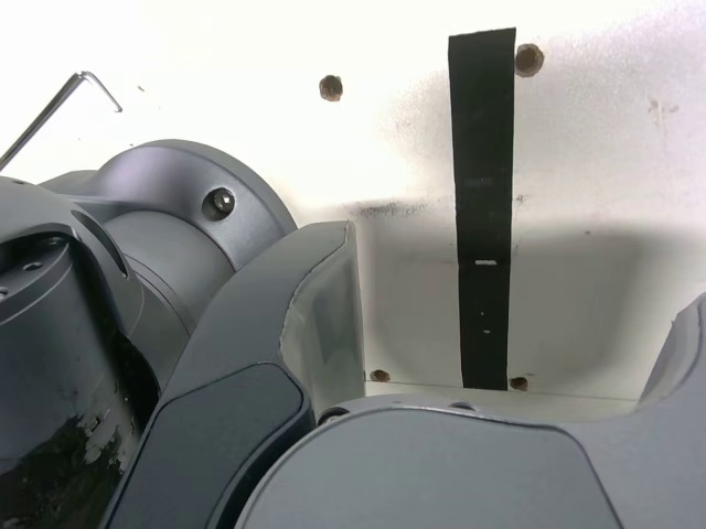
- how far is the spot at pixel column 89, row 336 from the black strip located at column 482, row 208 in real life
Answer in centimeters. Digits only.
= 13.1
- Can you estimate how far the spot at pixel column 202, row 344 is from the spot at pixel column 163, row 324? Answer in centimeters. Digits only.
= 6.0
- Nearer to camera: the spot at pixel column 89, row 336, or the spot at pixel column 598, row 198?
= spot at pixel column 89, row 336
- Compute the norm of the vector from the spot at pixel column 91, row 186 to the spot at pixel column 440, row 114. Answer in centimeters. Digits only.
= 14.0
